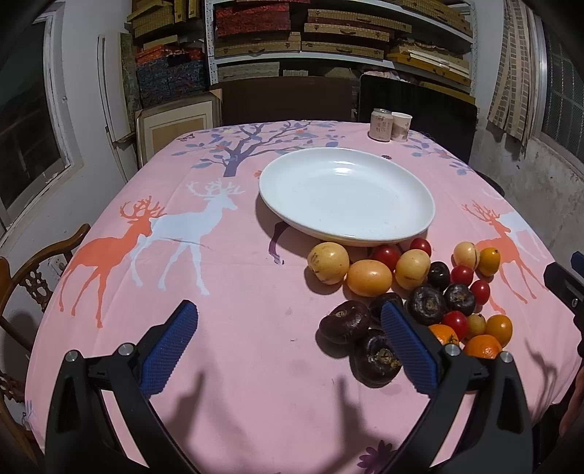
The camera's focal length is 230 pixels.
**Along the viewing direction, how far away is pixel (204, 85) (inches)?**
approximately 46.0 inches

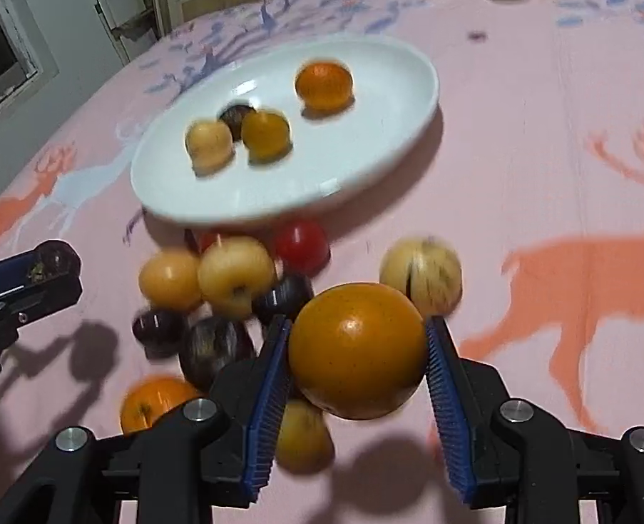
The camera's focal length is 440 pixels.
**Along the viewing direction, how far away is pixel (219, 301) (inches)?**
approximately 9.0 inches

